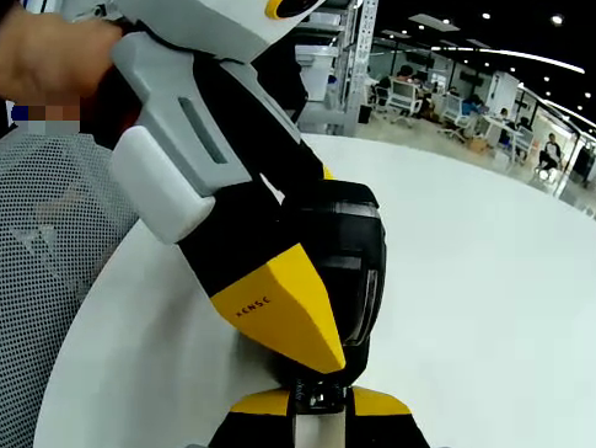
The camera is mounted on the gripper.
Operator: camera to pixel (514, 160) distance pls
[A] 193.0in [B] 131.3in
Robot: B
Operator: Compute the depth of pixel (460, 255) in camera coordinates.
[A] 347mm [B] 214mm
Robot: B
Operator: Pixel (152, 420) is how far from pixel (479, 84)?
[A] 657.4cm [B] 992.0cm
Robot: A
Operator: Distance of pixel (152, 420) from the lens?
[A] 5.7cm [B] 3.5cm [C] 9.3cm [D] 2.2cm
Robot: C
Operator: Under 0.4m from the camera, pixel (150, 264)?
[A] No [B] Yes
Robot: B
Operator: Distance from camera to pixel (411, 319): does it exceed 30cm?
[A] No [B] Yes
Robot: A
